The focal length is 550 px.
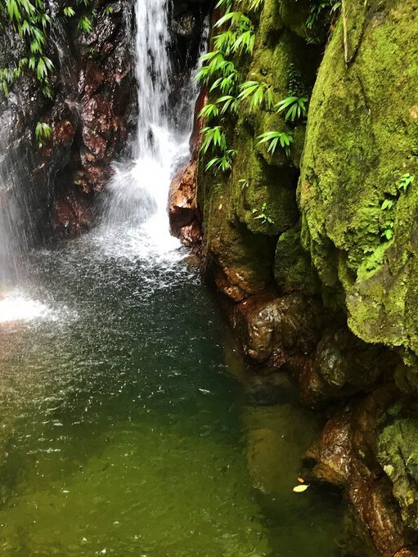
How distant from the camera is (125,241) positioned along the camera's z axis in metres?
9.54

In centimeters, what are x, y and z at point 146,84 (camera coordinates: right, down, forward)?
(-122, -370, 1047)

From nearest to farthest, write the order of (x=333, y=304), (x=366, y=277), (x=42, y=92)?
(x=366, y=277)
(x=333, y=304)
(x=42, y=92)

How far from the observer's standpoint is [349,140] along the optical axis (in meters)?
3.86

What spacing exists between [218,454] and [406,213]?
9.02 feet

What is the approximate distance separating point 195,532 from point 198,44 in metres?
8.55

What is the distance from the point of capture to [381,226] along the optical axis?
3.62 metres

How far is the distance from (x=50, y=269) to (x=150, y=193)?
2565mm

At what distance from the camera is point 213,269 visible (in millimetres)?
7225

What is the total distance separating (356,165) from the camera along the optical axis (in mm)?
3802

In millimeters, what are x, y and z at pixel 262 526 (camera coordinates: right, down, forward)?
(405, 1922, 4268)

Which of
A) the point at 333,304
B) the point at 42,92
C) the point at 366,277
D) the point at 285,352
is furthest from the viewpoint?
the point at 42,92

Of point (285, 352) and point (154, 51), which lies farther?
point (154, 51)

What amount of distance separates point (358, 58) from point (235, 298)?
345 centimetres

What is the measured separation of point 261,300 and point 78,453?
2636 mm

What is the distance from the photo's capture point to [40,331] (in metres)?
6.90

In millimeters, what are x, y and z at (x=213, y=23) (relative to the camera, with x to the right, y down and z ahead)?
(61, -4030, 8746)

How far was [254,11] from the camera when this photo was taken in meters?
6.07

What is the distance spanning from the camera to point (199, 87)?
10.0 metres

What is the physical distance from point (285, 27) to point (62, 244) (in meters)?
5.73

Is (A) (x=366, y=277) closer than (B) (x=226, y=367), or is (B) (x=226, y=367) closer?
(A) (x=366, y=277)

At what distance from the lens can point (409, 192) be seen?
3.43 metres

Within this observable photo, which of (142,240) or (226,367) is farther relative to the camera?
(142,240)
